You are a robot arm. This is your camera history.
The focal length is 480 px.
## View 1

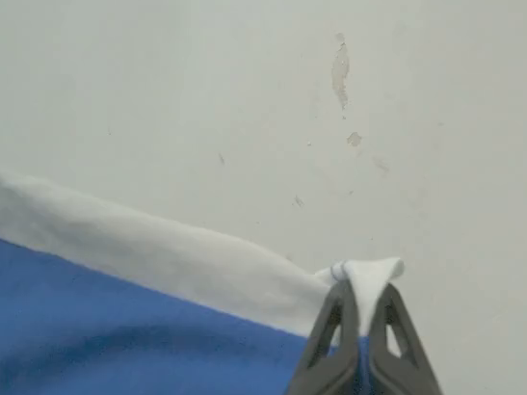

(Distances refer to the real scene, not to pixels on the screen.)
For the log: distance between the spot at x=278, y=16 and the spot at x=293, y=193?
approximately 22.4 centimeters
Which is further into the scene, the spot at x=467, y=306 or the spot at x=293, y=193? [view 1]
the spot at x=293, y=193
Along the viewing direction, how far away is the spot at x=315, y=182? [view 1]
approximately 58.6 centimeters
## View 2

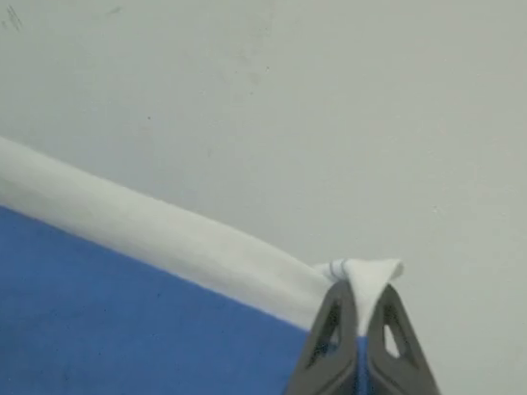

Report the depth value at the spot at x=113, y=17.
approximately 32.7 centimeters
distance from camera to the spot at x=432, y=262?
approximately 27.0 centimeters
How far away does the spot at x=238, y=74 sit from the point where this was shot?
approximately 31.2 centimeters
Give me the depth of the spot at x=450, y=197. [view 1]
approximately 49.6 centimeters
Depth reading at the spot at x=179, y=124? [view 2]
approximately 32.1 centimeters
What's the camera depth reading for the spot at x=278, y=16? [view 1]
approximately 62.3 centimeters
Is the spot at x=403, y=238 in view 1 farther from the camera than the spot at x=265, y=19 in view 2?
yes
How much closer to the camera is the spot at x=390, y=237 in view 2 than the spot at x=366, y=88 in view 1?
29.3 centimeters
